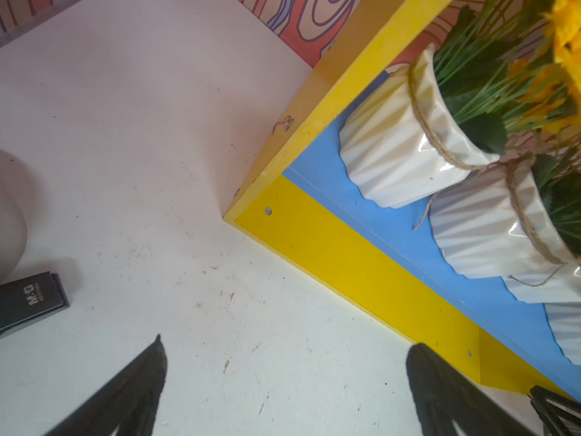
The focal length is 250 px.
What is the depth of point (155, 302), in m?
0.235
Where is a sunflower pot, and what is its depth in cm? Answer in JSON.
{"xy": [409, 153], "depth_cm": 16.1}
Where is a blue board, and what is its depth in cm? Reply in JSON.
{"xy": [514, 320], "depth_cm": 27.2}
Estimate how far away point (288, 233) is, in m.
0.318
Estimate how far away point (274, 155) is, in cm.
16.6
